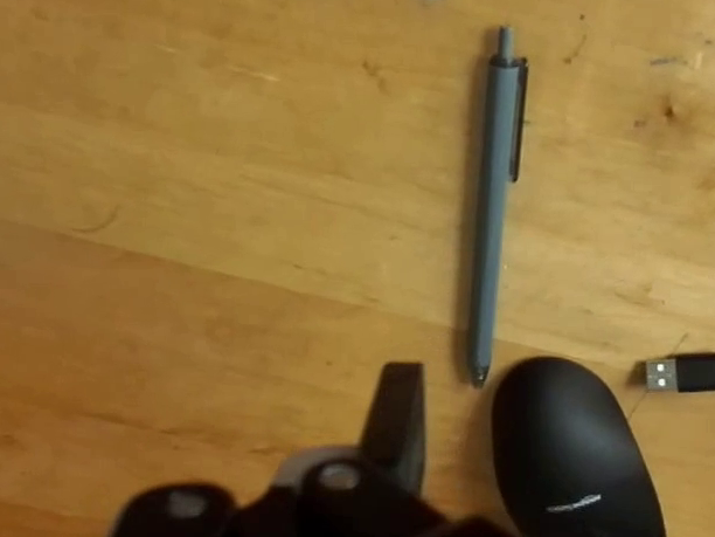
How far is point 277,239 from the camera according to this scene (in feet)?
1.102

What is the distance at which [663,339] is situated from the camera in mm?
323

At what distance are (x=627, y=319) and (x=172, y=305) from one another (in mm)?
181

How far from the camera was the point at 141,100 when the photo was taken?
0.323 meters

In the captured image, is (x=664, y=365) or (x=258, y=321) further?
(x=258, y=321)

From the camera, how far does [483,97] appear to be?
0.298m

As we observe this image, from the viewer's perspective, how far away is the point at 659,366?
0.323 metres

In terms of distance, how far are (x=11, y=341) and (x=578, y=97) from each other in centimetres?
25.1

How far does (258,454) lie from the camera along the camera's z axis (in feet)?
1.250

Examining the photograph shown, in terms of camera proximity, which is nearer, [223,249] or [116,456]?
[223,249]

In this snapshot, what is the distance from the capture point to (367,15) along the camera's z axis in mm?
295

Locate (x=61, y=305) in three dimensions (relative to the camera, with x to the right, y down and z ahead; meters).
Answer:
(-0.117, 0.016, 0.367)

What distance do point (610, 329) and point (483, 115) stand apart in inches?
3.86

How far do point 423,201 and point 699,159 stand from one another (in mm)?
101

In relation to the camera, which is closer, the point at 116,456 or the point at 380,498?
the point at 380,498

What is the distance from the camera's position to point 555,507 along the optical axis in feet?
1.068

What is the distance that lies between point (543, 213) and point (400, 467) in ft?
0.664

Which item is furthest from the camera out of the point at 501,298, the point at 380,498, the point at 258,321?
the point at 258,321

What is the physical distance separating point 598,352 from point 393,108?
124 mm

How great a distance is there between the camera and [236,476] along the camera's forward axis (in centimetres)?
38.9

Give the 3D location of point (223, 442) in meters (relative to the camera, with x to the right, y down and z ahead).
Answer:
(-0.057, 0.076, 0.382)

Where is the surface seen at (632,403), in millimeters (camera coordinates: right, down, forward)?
(112, 55, 336)

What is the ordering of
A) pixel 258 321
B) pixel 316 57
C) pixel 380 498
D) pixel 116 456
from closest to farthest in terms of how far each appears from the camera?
pixel 380 498
pixel 316 57
pixel 258 321
pixel 116 456
